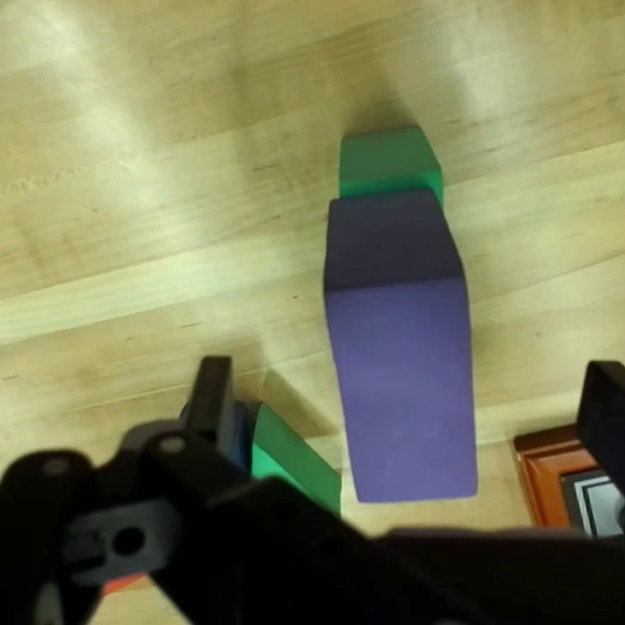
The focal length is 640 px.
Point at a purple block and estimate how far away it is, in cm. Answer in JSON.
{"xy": [404, 347], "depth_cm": 16.8}
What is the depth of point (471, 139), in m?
0.29
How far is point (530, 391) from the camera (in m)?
0.35
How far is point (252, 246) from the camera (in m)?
0.32
